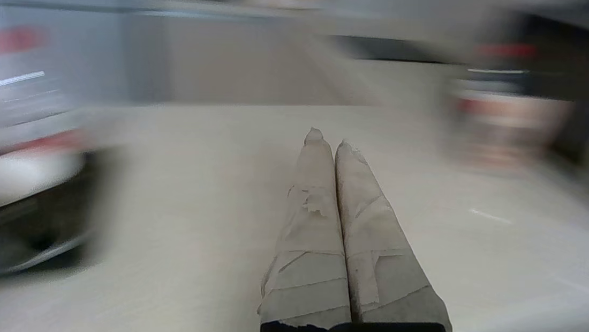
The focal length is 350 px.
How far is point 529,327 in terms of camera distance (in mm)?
384

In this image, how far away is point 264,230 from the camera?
1.492ft

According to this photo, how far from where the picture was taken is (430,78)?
105.6 centimetres

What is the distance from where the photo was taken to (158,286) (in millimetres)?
369

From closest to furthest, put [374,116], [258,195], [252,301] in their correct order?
[252,301] → [258,195] → [374,116]

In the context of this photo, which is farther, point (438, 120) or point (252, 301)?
point (438, 120)

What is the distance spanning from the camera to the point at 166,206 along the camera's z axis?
0.462 metres

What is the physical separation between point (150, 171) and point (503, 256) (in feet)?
1.739

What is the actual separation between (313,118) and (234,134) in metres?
0.188

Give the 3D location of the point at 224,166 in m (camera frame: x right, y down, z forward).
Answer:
(-0.113, 0.000, 0.552)

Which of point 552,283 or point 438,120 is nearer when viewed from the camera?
point 552,283

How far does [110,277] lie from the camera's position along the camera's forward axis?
1.213ft

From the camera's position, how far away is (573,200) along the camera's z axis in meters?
0.616

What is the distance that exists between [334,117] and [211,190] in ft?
1.192

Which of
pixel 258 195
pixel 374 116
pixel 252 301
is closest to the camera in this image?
pixel 252 301

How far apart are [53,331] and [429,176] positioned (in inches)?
23.08

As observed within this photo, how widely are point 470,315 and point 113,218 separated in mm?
452

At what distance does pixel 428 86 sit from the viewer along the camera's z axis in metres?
1.005

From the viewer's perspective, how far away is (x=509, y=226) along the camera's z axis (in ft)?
1.756

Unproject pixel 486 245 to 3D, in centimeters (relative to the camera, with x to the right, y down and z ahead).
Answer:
(28.3, 11.8, 49.4)

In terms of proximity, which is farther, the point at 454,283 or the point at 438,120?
the point at 438,120

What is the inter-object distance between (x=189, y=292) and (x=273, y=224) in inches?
5.55

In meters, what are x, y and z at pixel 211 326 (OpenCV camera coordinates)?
(-0.084, 0.163, 0.344)
